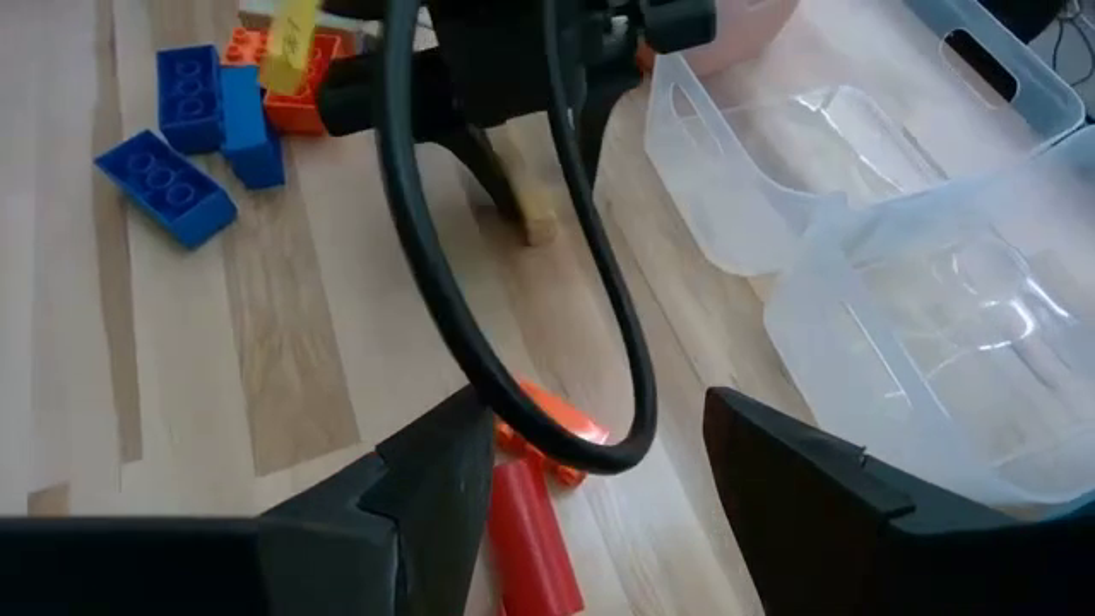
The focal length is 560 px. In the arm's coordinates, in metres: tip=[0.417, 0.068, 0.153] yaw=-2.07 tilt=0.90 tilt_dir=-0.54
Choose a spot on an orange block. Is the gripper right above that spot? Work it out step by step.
Orange block: at (291, 110)
Spot straight below the gripper: (564, 527)
Gap right in the picture ≈ -0.159 m
Gap up in the picture ≈ 0.227 m
Picture right, in the arm's axes = (cos(yaw), sin(yaw)) = (cos(-2.07), sin(-2.07)) = (-0.479, -0.878)
Picture up, in the arm's axes = (-sin(yaw), cos(yaw)) = (0.878, -0.479)
Move = gap right × picture right + gap up × picture up = -0.159 × (-0.479, -0.878) + 0.227 × (0.878, -0.479) = (0.275, 0.031) m
New position = tip + move = (0.417, 0.068) + (0.275, 0.031) = (0.692, 0.099) m
Distance to move = √(0.275² + 0.031²) = 0.277 m
Lined up (within 0.02 m)? 0.277 ≥ 0.02, so no
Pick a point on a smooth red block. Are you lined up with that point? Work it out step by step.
Smooth red block: at (519, 478)
Spot straight below the gripper: (564, 527)
Gap right in the picture ≈ -0.019 m
Gap up in the picture ≈ 0.017 m
Picture right, in the arm's axes = (cos(yaw), sin(yaw)) = (cos(-2.07), sin(-2.07)) = (-0.479, -0.878)
Picture up, in the arm's axes = (-sin(yaw), cos(yaw)) = (0.878, -0.479)
Move = gap right × picture right + gap up × picture up = -0.019 × (-0.479, -0.878) + 0.017 × (0.878, -0.479) = (0.024, 0.009) m
New position = tip + move = (0.417, 0.068) + (0.024, 0.009) = (0.441, 0.077) m
Distance to move = √(0.024² + 0.009²) = 0.026 m
Lined up (within 0.02 m)? 0.026 ≥ 0.02, so no
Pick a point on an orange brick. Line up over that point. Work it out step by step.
Orange brick: at (245, 50)
Spot straight below the gripper: (564, 527)
Gap right in the picture ≈ -0.199 m
Gap up in the picture ≈ 0.277 m
Picture right, in the arm's axes = (cos(yaw), sin(yaw)) = (cos(-2.07), sin(-2.07)) = (-0.479, -0.878)
Picture up, in the arm's axes = (-sin(yaw), cos(yaw)) = (0.878, -0.479)
Move = gap right × picture right + gap up × picture up = -0.199 × (-0.479, -0.878) + 0.277 × (0.878, -0.479) = (0.339, 0.042) m
New position = tip + move = (0.417, 0.068) + (0.339, 0.042) = (0.756, 0.110) m
Distance to move = √(0.339² + 0.042²) = 0.342 m
Lined up to begin with (within 0.02 m)? 0.342 ≥ 0.02, so no
